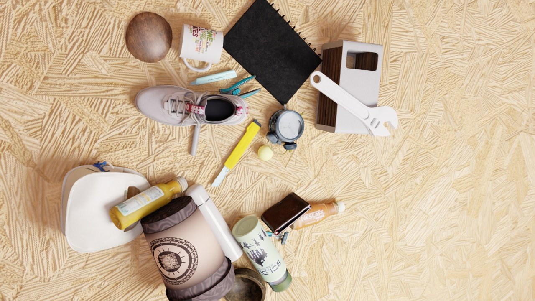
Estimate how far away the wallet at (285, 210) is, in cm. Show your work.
Opposite edges: (267, 225), (304, 199)
Physical size parallel to the image plane: about 12.0 cm
Size in the image = sqrt((304 - 267)^2 + (225 - 199)^2) = 45 px
Focal length: about 380 px
Depth = focal length * physical size / size in the image = 380 * 12.0 / 45 = 101.3 cm
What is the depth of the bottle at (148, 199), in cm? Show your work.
Opposite edges: (112, 222), (185, 179)
Physical size parallel to the image plane: about 19.6 cm
Size in the image = sqrt((185 - 112)^2 + (222 - 179)^2) = 85 px
Depth = focal length * physical size / size in the image = 380 * 19.6 / 85 = 87.6 cm
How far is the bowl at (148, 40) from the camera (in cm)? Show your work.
Opposite edges: (148, 11), (148, 62)
Physical size parallel to the image plane: about 11.7 cm
Size in the image = 62 - 11 = 51 px
Depth = focal length * physical size / size in the image = 380 * 11.7 / 51 = 87.2 cm
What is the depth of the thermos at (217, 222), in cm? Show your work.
Opposite edges: (191, 185), (238, 258)
Physical size parallel to the image plane: about 22.2 cm
Size in the image = sqrt((238 - 191)^2 + (258 - 185)^2) = 87 px
Depth = focal length * physical size / size in the image = 380 * 22.2 / 87 = 97.0 cm
